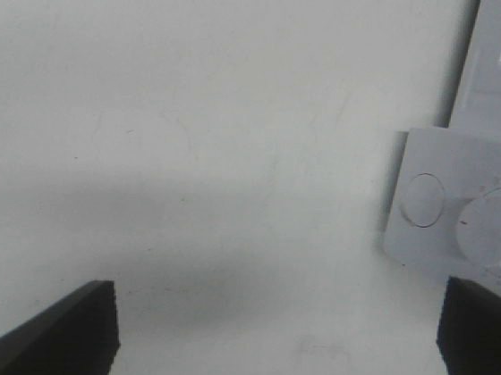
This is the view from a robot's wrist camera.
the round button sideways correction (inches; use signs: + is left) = -3.9
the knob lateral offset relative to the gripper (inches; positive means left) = -4.4
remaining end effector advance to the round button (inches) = 6.8
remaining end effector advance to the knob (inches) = 4.0
